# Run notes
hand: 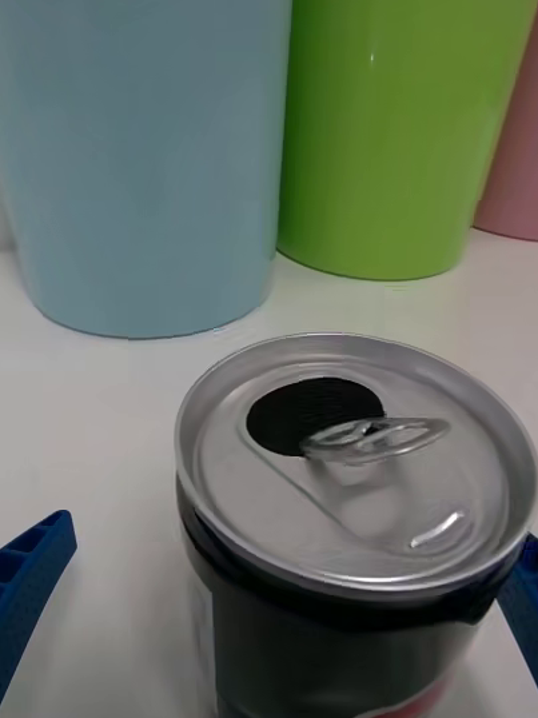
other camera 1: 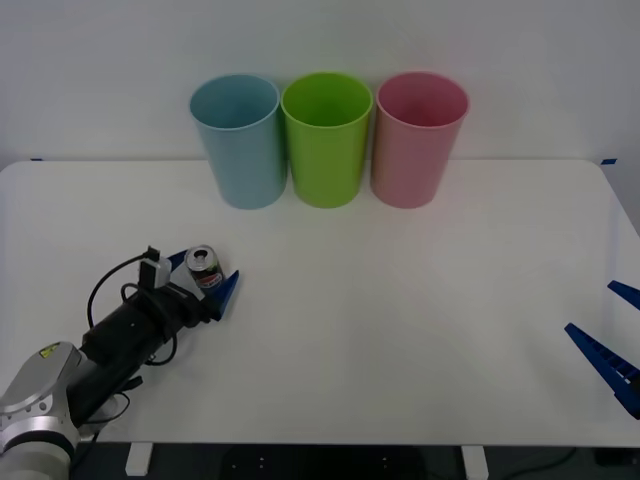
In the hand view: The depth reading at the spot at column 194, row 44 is 21.0 cm.
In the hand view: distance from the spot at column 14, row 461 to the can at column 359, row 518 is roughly 18.2 cm
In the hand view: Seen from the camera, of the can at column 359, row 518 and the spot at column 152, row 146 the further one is the spot at column 152, row 146.
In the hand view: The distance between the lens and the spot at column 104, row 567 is 17.0 cm.
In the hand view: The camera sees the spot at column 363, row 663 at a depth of 6.6 cm.
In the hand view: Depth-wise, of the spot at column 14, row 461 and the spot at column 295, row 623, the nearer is the spot at column 295, row 623.
